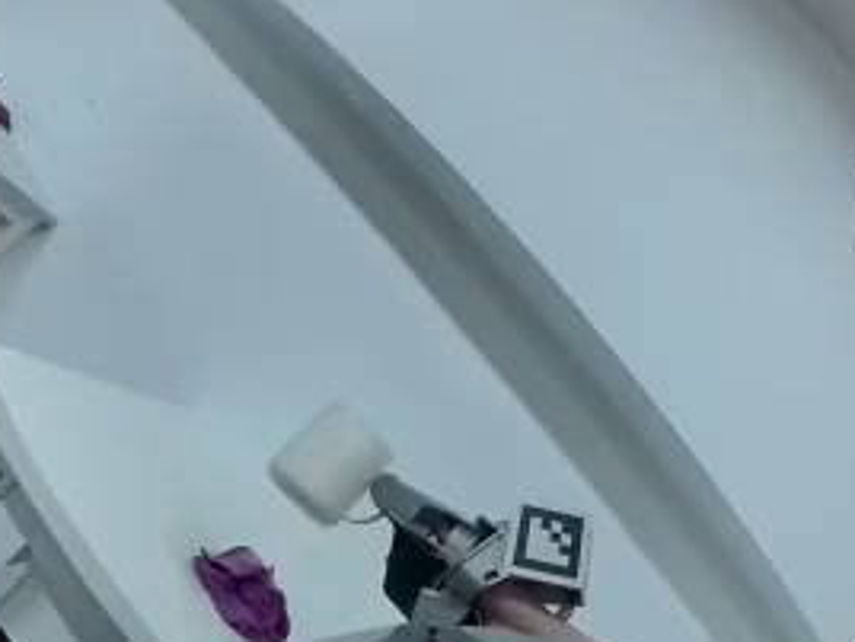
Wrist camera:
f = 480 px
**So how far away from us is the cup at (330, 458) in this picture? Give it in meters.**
About 0.417 m.

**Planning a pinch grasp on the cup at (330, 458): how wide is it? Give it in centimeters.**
About 9.0 cm.

